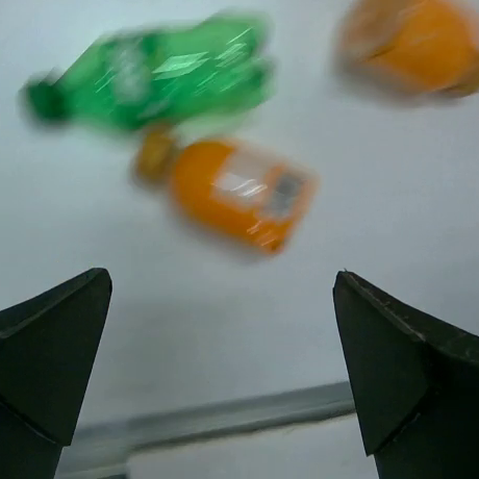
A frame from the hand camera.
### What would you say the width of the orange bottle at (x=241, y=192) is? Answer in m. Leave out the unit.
0.061

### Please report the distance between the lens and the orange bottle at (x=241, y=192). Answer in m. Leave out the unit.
0.268

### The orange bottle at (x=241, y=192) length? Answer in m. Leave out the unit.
0.125

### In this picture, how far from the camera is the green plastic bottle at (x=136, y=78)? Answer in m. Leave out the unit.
0.267

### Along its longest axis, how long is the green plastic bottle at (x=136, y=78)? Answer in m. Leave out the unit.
0.169

